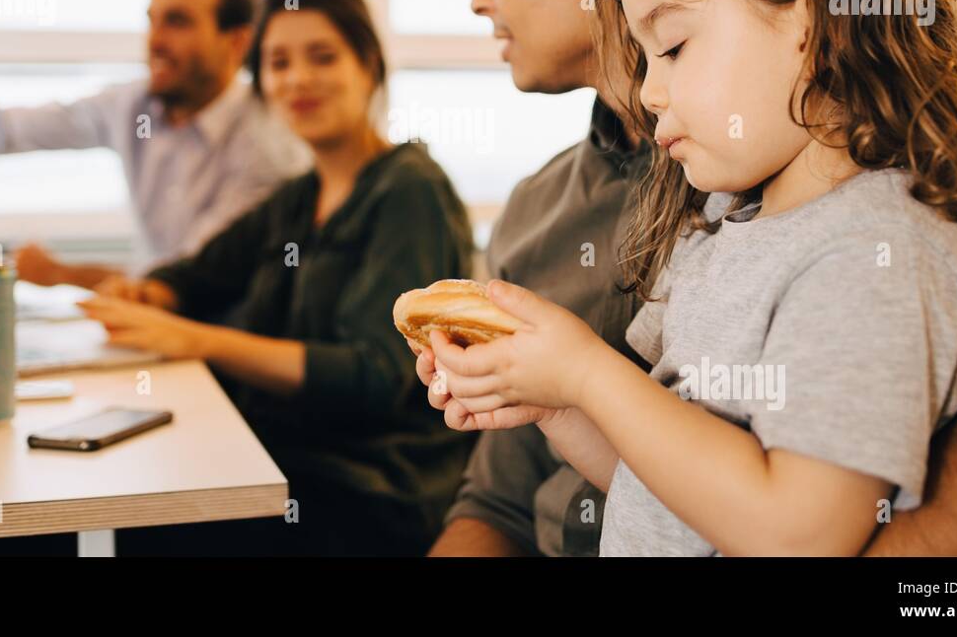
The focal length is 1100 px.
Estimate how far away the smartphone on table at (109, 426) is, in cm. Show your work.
Opposite edges: (43, 450), (163, 410)
Actual size ≈ 13.8 cm
Size in the image = sqrt((163 - 43)^2 + (450 - 410)^2) = 126 px
Distance from the camera = focal length * actual size / size in the image = 1100 * 13.8 / 126 = 120.5 cm
